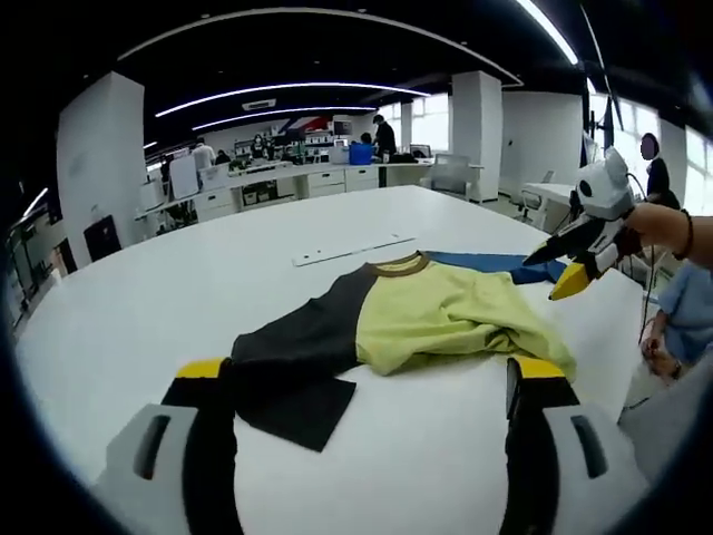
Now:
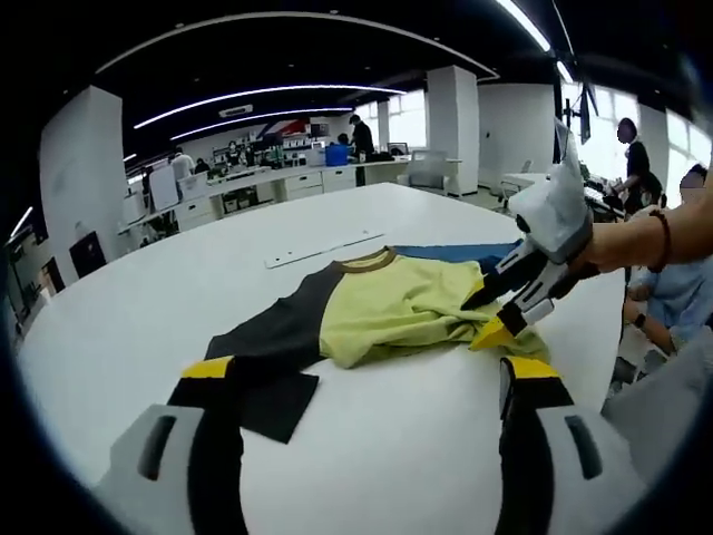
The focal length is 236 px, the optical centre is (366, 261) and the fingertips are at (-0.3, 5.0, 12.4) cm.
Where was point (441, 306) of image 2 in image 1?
[477, 315]
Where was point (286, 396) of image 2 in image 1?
[317, 402]
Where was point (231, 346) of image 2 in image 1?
[257, 346]
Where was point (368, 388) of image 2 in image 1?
[405, 396]
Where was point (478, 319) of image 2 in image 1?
[516, 327]
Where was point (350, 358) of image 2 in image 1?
[388, 365]
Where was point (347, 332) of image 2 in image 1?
[384, 339]
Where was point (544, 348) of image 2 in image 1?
[572, 362]
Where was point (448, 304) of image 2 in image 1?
[484, 314]
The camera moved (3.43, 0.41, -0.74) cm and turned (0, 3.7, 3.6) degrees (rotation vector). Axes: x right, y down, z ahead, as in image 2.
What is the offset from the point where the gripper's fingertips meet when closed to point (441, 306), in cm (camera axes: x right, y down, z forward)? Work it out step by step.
Same point in image 1: (477, 315)
Lens distortion: too large to triangulate
Estimated depth: about 28.8 cm
Right of the camera: about 9.6 cm
Down from the camera: about 5.8 cm
Offset = (right, down, depth) - fingertips = (9.6, 5.8, 28.8) - (-0.3, 5.0, 12.4) = (9.9, 0.8, 16.4) cm
Between the fingers? no
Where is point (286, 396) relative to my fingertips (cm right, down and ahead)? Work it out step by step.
Same point in image 1: (317, 402)
Lens distortion: too large to triangulate
Estimated depth: about 20.8 cm
Right of the camera: about -8.4 cm
Down from the camera: about 14.1 cm
Offset = (right, down, depth) - fingertips = (-8.4, 14.1, 20.8) - (-0.3, 5.0, 12.4) = (-8.1, 9.1, 8.4) cm
Between the fingers? no
